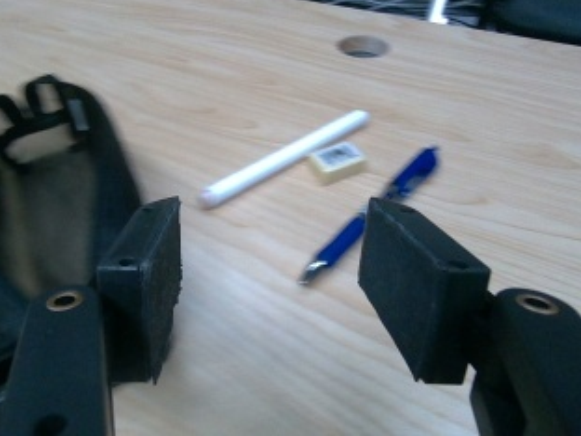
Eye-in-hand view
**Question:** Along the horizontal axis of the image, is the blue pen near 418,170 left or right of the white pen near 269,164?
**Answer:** right

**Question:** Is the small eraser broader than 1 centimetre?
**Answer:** yes

